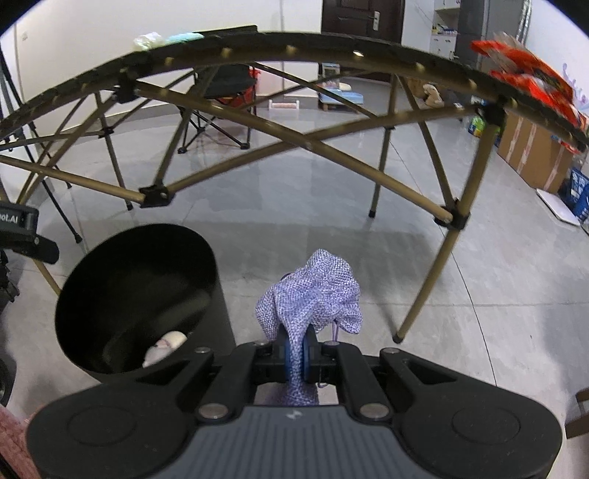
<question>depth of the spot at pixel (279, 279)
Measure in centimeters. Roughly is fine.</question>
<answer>~64 cm.</answer>
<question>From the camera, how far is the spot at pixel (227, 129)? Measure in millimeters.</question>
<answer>~1349 mm.</answer>
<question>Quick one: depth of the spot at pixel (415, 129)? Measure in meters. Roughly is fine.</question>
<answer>~1.55 m.</answer>
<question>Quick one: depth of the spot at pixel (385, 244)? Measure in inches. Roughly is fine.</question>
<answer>~29 in.</answer>
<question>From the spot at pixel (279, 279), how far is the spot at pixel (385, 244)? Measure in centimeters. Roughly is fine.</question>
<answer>~32 cm.</answer>
